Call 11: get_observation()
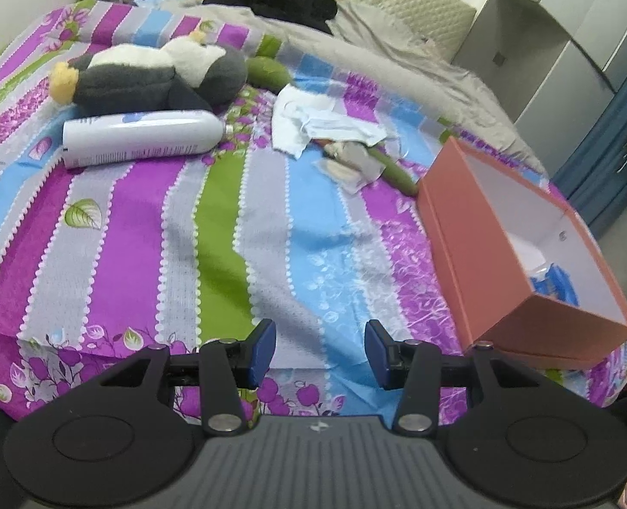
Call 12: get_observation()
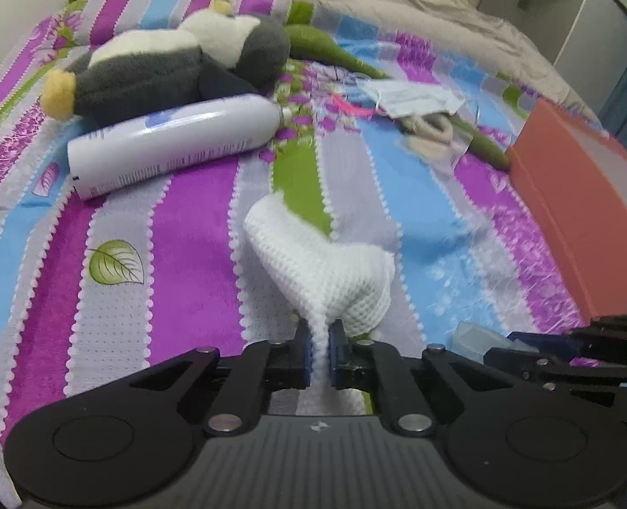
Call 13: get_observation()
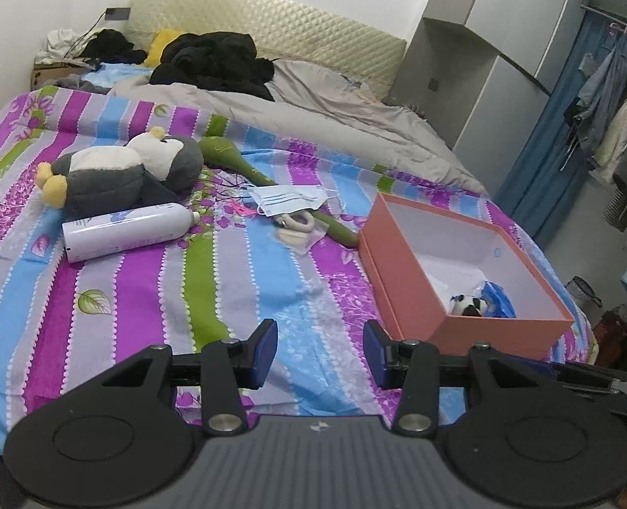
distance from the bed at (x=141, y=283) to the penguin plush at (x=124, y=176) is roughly 19 cm
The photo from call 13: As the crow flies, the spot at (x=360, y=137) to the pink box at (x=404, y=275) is 60 cm.
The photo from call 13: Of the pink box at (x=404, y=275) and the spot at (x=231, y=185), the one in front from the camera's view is the pink box at (x=404, y=275).
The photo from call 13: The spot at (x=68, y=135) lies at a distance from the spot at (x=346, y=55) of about 180 cm.
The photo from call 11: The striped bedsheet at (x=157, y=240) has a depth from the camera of 28 cm.
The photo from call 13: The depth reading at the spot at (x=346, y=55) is 184 cm.
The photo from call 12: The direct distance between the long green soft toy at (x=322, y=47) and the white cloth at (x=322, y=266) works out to 46 cm.
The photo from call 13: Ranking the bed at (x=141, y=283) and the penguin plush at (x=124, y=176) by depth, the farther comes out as the penguin plush.
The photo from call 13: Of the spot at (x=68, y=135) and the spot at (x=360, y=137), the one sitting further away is the spot at (x=360, y=137).
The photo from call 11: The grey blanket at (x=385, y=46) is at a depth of 94 cm.
